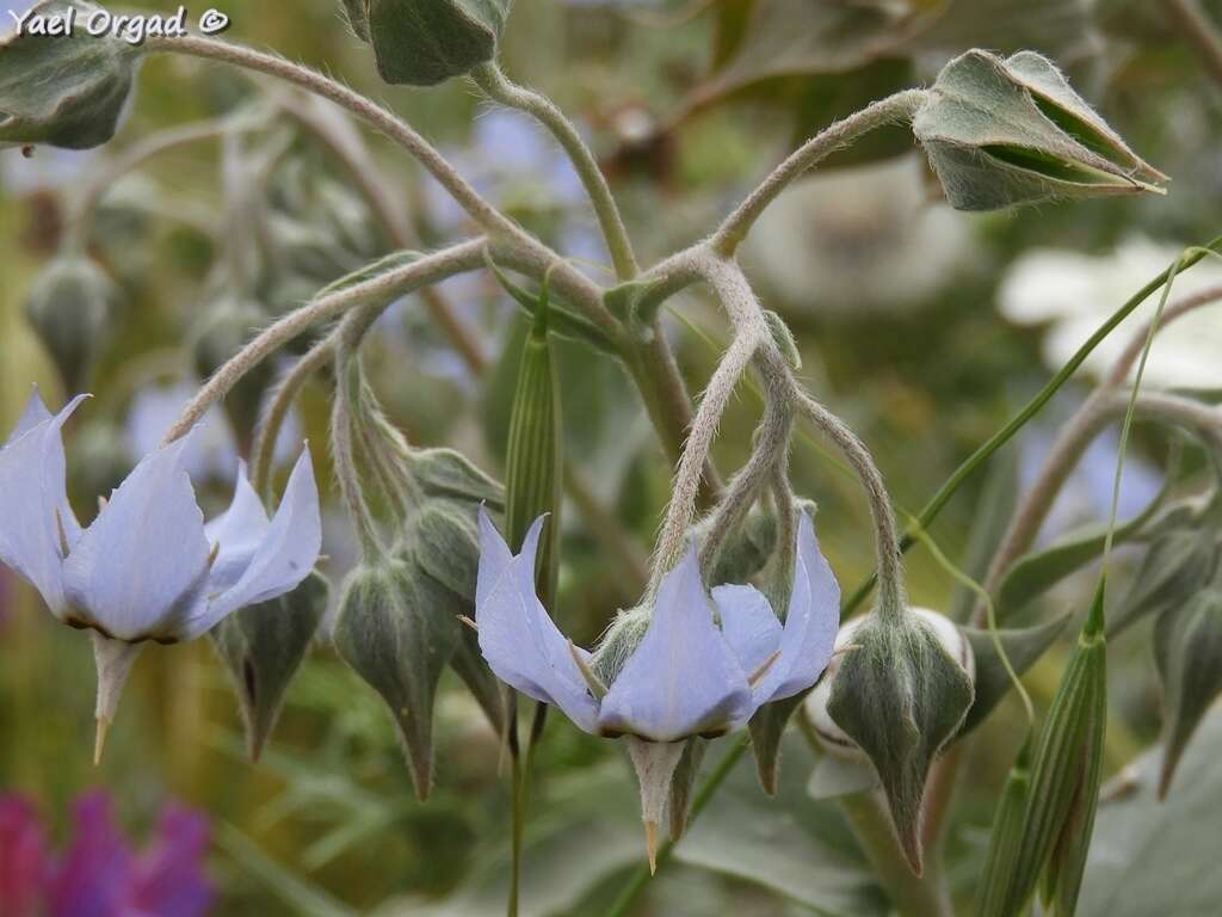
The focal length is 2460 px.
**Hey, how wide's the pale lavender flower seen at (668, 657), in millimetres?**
20 mm

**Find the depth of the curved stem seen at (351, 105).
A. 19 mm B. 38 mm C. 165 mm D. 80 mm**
C

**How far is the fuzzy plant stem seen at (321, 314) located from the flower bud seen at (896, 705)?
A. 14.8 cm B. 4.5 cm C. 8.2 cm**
B

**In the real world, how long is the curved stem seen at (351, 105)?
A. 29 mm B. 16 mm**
A

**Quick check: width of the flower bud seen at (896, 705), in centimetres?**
1.0 cm

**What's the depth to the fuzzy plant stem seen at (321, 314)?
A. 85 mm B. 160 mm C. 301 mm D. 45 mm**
B

